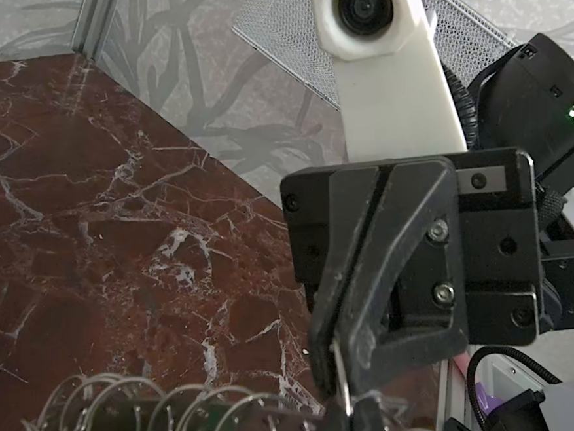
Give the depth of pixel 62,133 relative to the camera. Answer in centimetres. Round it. 59
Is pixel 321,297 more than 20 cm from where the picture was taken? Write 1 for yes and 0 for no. 0
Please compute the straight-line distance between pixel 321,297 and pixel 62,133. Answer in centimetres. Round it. 56
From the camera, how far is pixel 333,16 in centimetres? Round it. 15
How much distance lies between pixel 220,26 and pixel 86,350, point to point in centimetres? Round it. 48
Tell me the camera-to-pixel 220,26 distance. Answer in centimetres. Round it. 70
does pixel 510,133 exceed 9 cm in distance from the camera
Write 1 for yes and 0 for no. 1
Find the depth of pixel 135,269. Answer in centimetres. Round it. 50
